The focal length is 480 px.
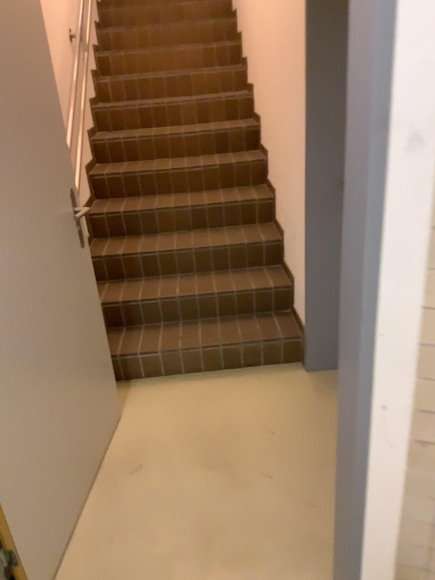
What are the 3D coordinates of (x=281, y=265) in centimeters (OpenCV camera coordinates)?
(38, -11, 284)

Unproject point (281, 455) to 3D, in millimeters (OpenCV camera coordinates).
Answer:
(259, 691, 1928)

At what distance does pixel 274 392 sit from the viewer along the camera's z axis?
232 centimetres

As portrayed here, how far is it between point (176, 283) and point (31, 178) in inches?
52.9

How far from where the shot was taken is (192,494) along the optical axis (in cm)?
179

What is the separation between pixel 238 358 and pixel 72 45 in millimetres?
2261

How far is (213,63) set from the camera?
3.88m

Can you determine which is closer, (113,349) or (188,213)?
(113,349)

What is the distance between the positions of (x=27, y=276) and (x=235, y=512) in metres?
1.08

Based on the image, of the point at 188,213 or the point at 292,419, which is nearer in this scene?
the point at 292,419

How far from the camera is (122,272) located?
2807 millimetres

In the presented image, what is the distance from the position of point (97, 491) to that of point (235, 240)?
1.56m

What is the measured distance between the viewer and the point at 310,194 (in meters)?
2.24

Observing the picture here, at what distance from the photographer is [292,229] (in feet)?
8.11

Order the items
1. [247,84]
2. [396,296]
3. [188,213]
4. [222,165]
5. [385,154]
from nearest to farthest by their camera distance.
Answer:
[385,154] → [396,296] → [188,213] → [222,165] → [247,84]

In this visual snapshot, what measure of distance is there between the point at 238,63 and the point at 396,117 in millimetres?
3532

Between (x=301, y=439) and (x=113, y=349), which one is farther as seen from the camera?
(x=113, y=349)

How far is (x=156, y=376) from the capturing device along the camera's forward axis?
2.47 metres

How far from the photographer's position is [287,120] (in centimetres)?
227

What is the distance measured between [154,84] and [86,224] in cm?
140

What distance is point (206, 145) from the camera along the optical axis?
3.30 m

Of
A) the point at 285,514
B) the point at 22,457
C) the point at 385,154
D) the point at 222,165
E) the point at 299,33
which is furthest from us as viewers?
the point at 222,165

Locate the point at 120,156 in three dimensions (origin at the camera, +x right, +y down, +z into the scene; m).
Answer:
(-0.67, -0.88, 3.31)
